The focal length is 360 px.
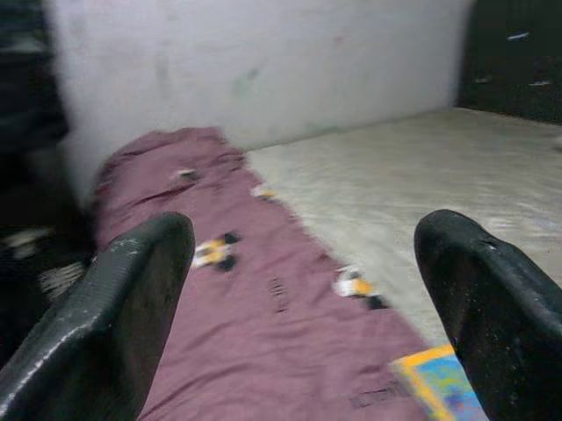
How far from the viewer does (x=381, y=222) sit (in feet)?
2.818

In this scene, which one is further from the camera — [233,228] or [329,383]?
[233,228]

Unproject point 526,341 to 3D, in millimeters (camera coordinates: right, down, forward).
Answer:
(41, 22, 61)

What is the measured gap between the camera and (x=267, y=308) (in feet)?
2.016

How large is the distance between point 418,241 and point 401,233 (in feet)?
2.445

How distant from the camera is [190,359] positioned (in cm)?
53.3

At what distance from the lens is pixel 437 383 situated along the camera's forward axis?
17.49 inches

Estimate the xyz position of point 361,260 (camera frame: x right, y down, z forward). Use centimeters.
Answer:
(15.7, 10.5, 73.1)

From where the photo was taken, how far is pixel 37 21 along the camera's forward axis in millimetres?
998

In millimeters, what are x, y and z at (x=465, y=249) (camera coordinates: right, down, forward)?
(39, 9, 77)

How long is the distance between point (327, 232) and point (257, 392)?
0.438 metres

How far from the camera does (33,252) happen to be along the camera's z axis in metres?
0.938

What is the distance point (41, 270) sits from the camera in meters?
0.945

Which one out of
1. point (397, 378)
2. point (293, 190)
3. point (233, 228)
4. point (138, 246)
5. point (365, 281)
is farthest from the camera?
point (293, 190)

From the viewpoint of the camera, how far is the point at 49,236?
0.942m

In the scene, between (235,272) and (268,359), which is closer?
(268,359)

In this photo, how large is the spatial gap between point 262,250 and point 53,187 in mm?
594

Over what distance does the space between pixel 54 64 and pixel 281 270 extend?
962 mm

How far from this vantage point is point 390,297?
24.82 inches

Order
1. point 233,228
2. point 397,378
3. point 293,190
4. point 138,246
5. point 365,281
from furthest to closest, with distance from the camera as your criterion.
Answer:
point 293,190
point 233,228
point 365,281
point 397,378
point 138,246

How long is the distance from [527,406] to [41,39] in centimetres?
131.1

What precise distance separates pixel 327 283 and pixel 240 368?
0.222 m

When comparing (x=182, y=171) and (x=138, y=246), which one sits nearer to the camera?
(x=138, y=246)
